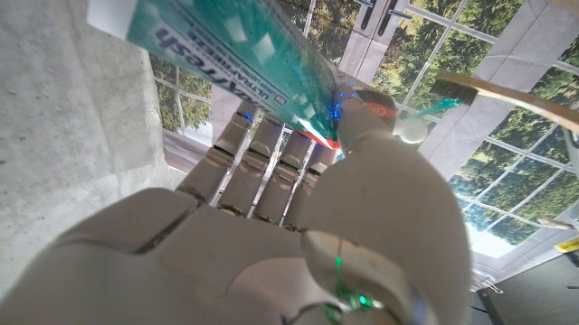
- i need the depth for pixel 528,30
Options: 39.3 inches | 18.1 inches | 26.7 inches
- 18.1 inches
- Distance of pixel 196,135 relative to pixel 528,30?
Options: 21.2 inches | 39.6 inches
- 39.6 inches
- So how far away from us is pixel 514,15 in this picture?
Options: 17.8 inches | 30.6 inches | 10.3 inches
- 17.8 inches
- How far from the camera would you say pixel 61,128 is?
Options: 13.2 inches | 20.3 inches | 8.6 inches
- 20.3 inches
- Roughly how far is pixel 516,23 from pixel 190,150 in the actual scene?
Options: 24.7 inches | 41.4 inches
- 41.4 inches
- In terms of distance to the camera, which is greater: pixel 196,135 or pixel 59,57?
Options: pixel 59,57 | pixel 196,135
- pixel 196,135
